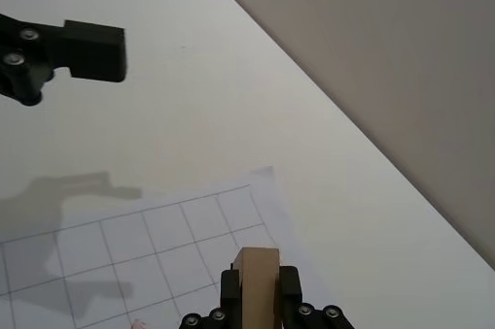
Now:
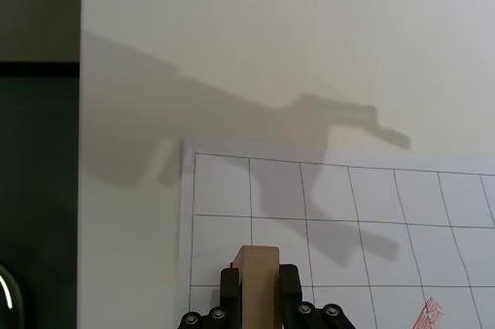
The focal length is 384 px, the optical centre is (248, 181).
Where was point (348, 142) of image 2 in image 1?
[79, 211]
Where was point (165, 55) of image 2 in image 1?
out of view
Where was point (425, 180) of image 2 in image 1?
[149, 224]
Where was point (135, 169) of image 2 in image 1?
out of view
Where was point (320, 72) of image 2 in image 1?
[49, 156]
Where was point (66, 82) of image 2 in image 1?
out of view
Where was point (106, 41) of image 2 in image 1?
out of view
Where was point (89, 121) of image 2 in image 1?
out of view
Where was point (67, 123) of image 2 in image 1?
out of view
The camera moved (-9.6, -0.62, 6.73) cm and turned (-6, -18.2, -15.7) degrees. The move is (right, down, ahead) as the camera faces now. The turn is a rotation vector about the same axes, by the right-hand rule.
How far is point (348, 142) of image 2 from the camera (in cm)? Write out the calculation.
Same point in image 1: (79, 211)
Lens distortion: small
Without the rotation = (79, 211) rotated by (6, 18.2, 15.7) degrees = (213, 143)
Shift in x = 213 - 348 = -135 px
Pixels from centre = 213 - 248 = -35 px
Depth = (focal length * move right - pixels from centre * move ahead) / shift = (384 * (-9.6) - (-35) * 6.73) / (-135) = (-3686.4 - (-235.55)) / (-135) = -3450.85 / (-135) = 25.6 cm
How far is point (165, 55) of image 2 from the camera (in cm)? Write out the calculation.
Same point in image 1: out of view, so can't triangulate
Estimated depth ~ 26.5 cm
